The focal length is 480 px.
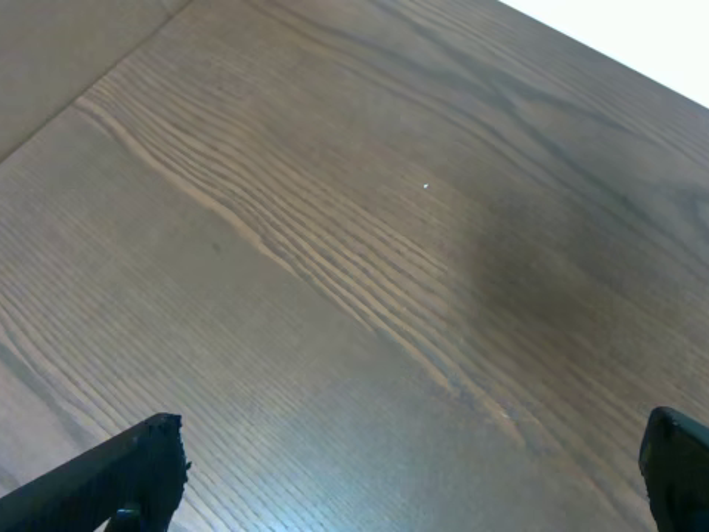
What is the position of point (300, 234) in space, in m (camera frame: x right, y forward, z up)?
(-0.044, 0.415, 0.027)

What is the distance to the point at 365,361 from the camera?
370 mm

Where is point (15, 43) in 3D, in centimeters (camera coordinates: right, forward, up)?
(-34.8, 53.1, 23.0)

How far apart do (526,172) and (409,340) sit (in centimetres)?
18.2

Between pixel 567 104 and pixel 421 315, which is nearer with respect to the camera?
pixel 421 315

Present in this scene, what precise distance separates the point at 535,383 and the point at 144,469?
0.316 meters

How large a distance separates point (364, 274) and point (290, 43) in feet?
0.856

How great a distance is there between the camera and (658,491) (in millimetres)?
86

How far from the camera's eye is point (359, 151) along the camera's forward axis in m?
0.437

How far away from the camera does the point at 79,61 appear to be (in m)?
0.513

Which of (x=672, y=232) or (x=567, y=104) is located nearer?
(x=672, y=232)

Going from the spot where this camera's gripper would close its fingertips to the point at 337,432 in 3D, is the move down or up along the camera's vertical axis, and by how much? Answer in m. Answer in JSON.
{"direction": "down", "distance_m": 0.088}

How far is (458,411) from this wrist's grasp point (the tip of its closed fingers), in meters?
0.272

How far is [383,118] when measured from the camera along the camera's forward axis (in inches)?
17.59

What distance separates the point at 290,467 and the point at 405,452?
0.083 metres

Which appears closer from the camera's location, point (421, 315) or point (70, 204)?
point (421, 315)

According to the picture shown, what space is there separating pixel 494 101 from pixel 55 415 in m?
0.450

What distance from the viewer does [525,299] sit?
1.216ft

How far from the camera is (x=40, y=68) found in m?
0.515

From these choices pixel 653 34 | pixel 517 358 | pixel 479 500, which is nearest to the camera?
pixel 479 500

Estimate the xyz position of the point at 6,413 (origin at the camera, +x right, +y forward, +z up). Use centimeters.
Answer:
(-26.3, 39.1, -11.2)

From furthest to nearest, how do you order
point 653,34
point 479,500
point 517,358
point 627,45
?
point 627,45, point 653,34, point 517,358, point 479,500

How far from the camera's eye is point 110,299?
1.360 feet

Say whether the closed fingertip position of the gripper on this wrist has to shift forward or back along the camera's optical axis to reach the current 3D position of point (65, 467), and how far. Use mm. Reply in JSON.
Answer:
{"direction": "back", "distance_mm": 19}

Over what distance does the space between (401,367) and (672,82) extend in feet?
1.186

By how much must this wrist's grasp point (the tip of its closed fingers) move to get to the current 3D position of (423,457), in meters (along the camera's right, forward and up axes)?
(0.041, 0.245, -0.103)

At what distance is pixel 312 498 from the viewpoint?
1.117ft
